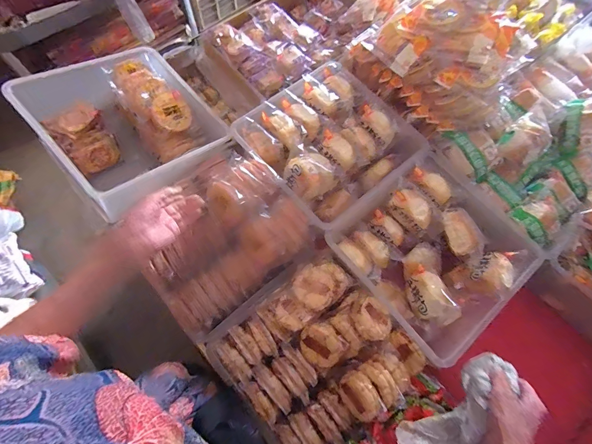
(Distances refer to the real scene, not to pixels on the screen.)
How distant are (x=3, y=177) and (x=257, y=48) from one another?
1.510 m

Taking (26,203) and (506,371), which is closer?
(506,371)

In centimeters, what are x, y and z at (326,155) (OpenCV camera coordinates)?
(6.1, -13.5, 63.8)

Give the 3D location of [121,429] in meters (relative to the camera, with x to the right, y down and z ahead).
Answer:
(-0.140, 0.166, 0.252)

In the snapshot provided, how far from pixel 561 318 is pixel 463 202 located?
1.255 ft

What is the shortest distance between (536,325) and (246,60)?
0.914 meters

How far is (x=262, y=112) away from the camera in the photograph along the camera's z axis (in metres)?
0.649

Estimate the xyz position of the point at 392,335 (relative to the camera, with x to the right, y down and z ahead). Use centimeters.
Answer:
(16.5, 19.3, 53.7)

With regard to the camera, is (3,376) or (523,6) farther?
(523,6)

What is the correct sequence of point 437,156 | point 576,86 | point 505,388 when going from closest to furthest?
point 505,388
point 437,156
point 576,86

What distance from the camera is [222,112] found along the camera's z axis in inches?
31.60

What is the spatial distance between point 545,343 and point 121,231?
90.2 centimetres

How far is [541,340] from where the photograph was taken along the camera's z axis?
28.75 inches

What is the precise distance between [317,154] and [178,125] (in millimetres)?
312

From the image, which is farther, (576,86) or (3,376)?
(576,86)

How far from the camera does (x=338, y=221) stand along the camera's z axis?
0.587 metres

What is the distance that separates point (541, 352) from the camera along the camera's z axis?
726 mm

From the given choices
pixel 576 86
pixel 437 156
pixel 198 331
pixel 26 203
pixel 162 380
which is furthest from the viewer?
pixel 26 203

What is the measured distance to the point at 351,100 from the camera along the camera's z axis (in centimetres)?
68.7

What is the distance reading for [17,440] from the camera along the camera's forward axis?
0.199 metres

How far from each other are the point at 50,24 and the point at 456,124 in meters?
1.651

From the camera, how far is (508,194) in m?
0.630

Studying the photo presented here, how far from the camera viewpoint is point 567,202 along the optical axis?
0.633 m
